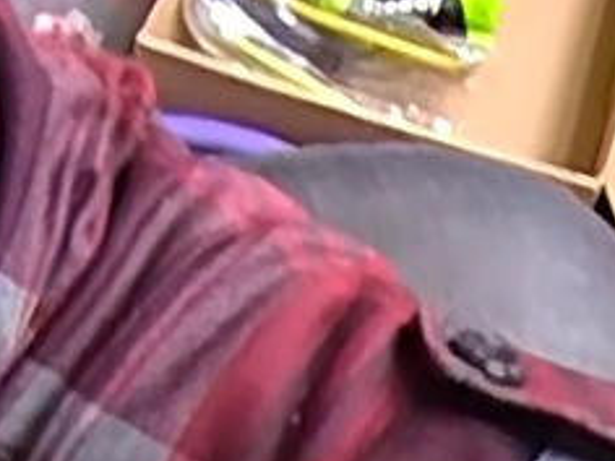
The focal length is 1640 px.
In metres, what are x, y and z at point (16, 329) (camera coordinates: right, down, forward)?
(-0.056, 0.019, 0.326)

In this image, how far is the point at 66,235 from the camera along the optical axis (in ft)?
1.096

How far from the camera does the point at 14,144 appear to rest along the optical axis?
32.2 centimetres

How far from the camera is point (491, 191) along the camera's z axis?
0.431m

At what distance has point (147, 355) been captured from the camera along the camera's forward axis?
0.335 m

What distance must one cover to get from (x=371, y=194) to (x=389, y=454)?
12.3 cm

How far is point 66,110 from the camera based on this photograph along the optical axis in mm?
332

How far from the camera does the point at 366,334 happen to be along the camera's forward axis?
1.106 feet

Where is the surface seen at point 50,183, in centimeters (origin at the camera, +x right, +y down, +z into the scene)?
(-5.1, -0.9, 33.1)

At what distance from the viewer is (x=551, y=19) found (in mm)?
1197

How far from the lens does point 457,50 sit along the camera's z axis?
972 millimetres

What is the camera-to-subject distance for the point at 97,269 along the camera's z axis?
34.1 centimetres

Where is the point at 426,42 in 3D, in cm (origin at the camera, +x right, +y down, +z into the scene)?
(7.1, -11.2, 97.4)

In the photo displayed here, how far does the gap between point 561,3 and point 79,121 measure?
35.11 inches

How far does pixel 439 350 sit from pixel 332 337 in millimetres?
23
